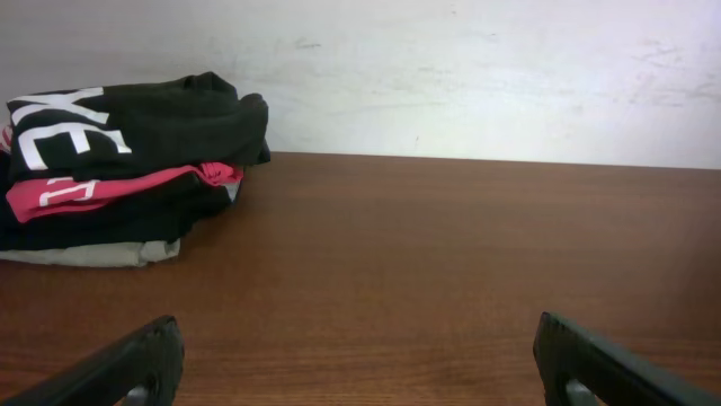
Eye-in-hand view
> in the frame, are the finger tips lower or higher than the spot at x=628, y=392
higher
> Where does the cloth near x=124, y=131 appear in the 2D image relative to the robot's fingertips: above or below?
above
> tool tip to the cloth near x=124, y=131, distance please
378 millimetres
